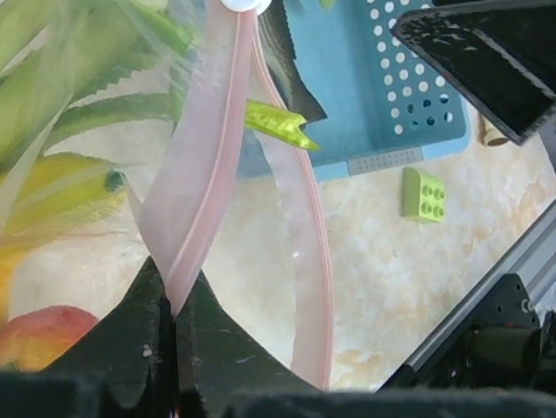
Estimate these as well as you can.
lens-to-spot at pixel 259,374 distance (millimetres):
82
lens-to-spot at pixel 468,43 distance (millimetres):
279
lens-to-spot at pixel 499,369 distance (millimetres):
550
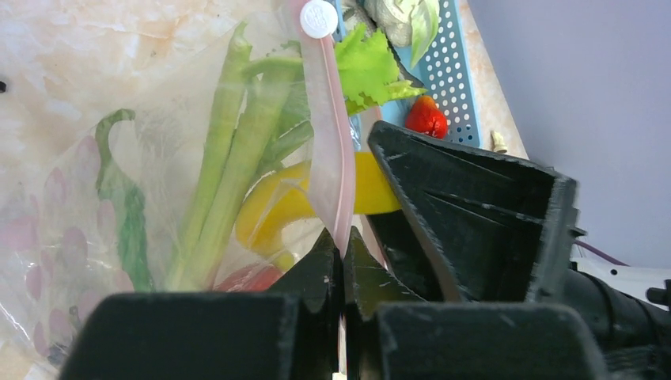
lens-to-spot at pixel 41,278 distance (millimetres):
287
lens-to-spot at pixel 84,290 distance (millimetres):
299
lens-to-spot at pixel 181,192 distance (millimetres):
330
